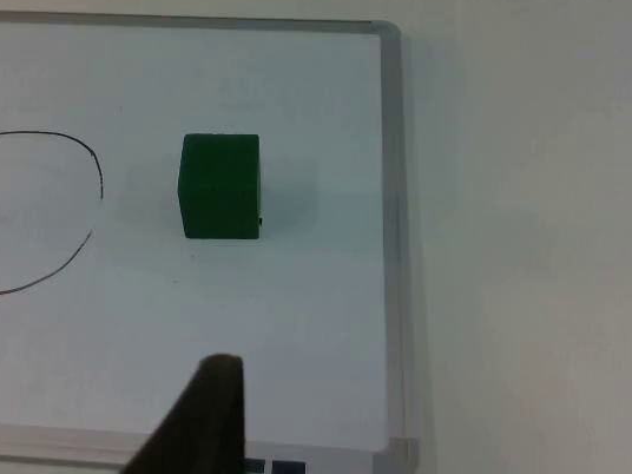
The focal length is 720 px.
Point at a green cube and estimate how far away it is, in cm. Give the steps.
Pixel: (218, 179)
Endpoints: (219, 135), (219, 238)
Span in the image = 238 - 135 = 103 px
Real span ≈ 6.7 cm
Distance from the camera = focal length * real span / span in the image = 720 * 6.7 / 103 = 46.8 cm
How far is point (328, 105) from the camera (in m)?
0.554
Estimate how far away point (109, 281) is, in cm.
45.4
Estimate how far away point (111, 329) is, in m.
0.432
